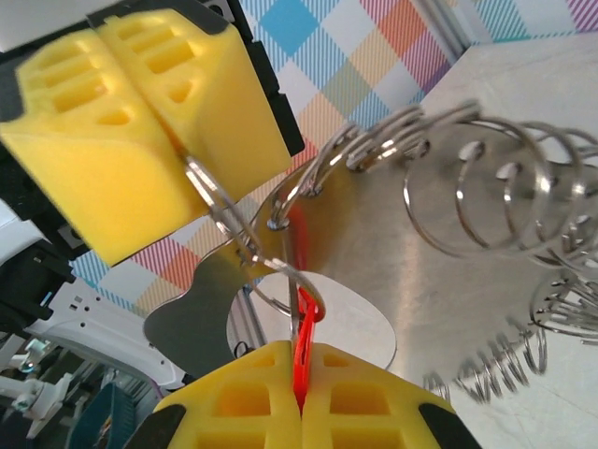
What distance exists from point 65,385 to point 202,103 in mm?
1522

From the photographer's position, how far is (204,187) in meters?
0.06

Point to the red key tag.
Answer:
[304, 323]

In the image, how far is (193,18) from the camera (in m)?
0.08

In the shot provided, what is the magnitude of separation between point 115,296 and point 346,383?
82.2 centimetres

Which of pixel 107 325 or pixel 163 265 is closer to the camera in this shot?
pixel 107 325

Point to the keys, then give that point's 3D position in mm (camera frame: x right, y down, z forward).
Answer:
[301,369], at (1, 28, 72)

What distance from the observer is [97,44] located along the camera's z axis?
0.08 m

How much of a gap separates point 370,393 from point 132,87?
7.3 cm

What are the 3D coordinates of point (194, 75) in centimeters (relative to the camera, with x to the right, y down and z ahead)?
(-1.8, -2.7, 6.6)

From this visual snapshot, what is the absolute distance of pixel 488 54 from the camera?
0.70 metres

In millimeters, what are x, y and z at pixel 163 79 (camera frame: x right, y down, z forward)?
(-24, -27, 67)

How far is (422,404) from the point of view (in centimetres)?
6.3

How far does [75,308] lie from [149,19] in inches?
16.94

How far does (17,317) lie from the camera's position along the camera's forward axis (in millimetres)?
381

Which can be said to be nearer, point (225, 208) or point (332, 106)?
point (225, 208)

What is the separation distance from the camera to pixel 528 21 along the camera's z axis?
634 millimetres

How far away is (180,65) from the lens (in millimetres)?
69

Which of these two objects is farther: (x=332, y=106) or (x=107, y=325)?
(x=332, y=106)
